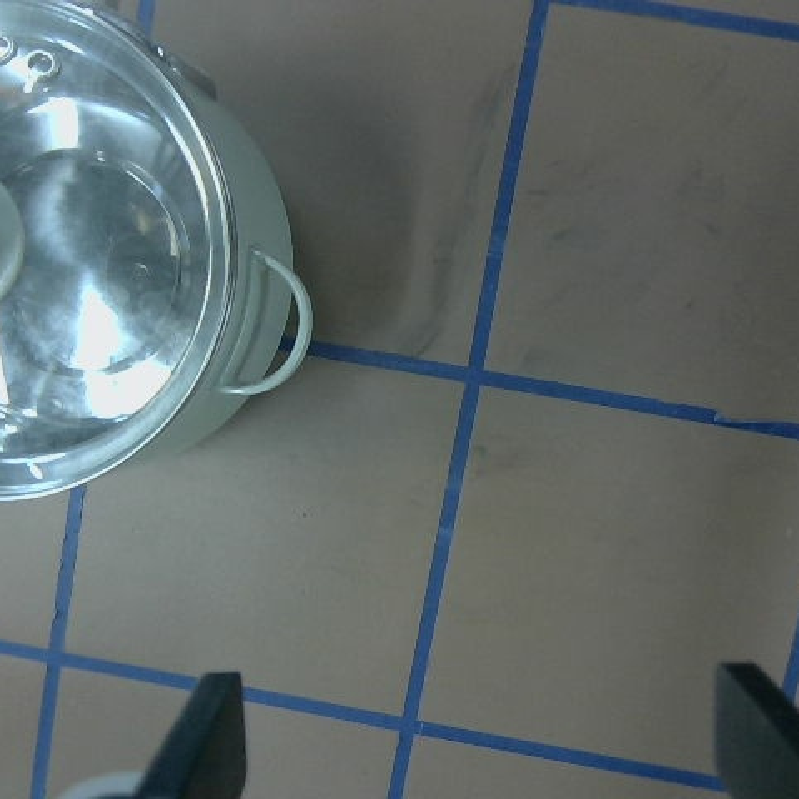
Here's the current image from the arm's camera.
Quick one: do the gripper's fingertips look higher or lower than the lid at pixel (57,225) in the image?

lower

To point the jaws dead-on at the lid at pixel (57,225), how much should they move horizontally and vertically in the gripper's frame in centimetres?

left by 18.9 centimetres and up by 12.4 centimetres

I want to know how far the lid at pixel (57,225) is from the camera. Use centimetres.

roughly 37.9 centimetres

